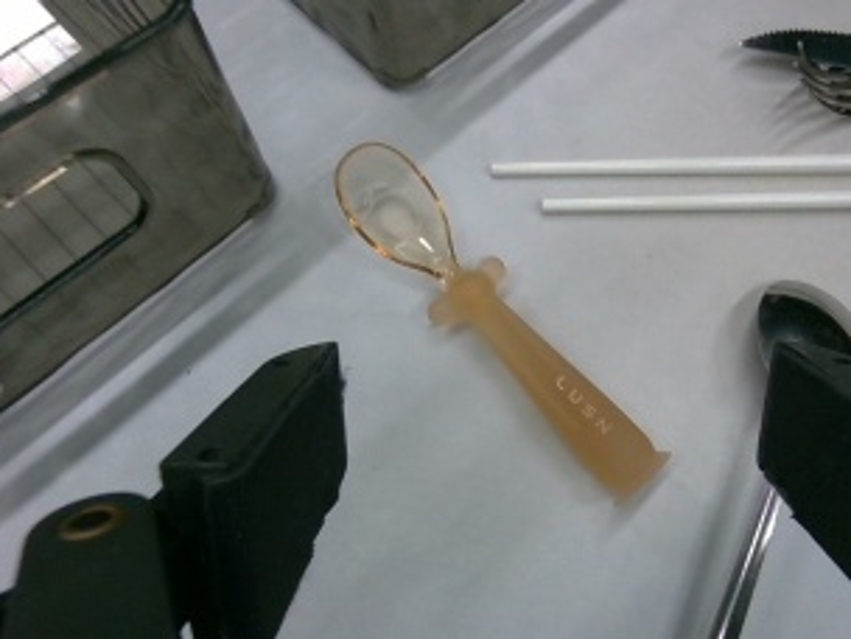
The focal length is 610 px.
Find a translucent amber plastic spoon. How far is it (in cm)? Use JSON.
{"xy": [393, 208], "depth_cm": 19.7}
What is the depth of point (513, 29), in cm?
22.2
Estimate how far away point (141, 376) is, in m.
0.174
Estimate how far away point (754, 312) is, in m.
0.194
